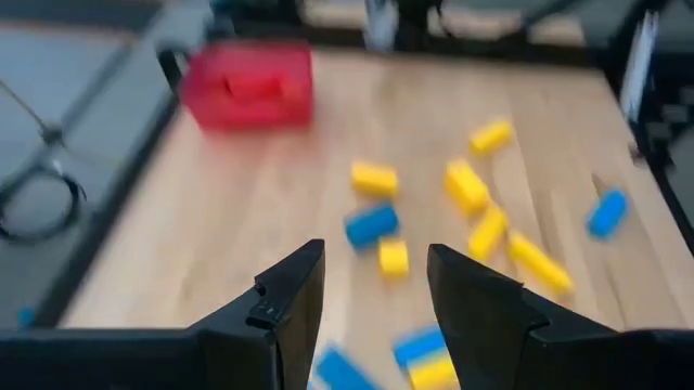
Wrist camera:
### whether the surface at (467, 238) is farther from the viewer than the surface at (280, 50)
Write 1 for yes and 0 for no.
0

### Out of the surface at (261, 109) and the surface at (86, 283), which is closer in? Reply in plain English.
The surface at (86, 283).

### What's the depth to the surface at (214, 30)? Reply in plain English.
The surface at (214, 30) sits about 66.2 cm away.

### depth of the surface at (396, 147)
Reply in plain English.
Around 52.7 cm.

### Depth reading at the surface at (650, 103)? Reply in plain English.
I'd estimate 67.4 cm.

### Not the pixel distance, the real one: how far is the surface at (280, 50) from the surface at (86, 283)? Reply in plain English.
Somewhere around 41.4 cm.

